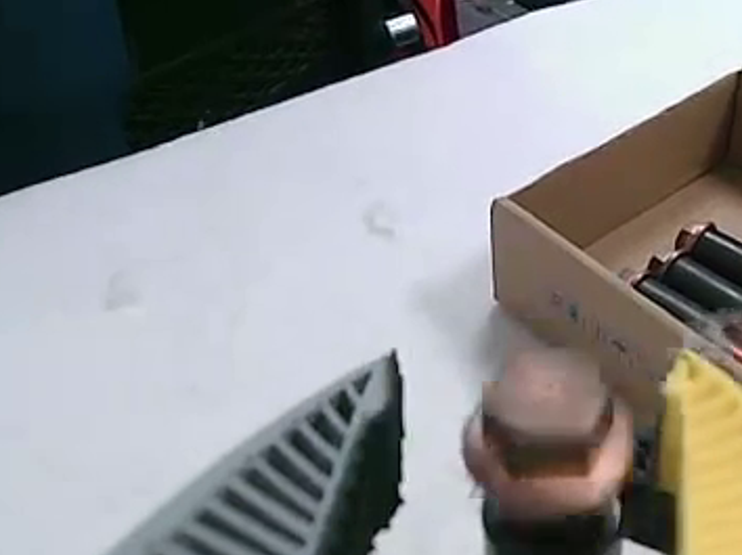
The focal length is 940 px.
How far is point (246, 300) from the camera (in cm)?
46.3
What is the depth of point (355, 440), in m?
0.10
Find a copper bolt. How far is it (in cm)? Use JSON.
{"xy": [546, 447], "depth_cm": 12.9}
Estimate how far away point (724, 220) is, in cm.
50.0
